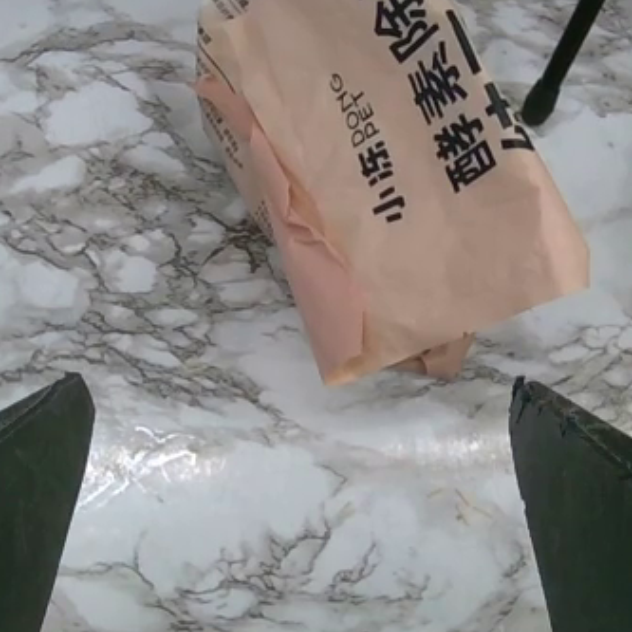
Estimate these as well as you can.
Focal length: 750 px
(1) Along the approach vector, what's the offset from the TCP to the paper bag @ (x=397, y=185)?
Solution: 13.5 cm.
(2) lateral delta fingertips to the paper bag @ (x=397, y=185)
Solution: Right by 3.2 cm.
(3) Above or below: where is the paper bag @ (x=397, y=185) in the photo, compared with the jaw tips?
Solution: Above.
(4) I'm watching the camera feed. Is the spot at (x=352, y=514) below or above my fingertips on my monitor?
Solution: Below.
